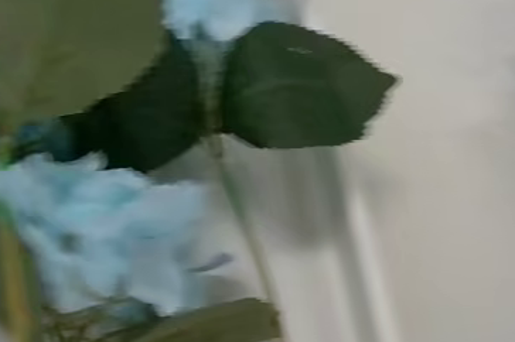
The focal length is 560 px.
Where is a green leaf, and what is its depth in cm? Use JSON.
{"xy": [269, 82], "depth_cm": 30.9}
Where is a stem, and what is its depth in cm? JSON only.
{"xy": [258, 255], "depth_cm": 34.9}
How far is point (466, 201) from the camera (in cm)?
40.6
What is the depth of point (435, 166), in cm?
40.9
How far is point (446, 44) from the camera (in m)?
0.45
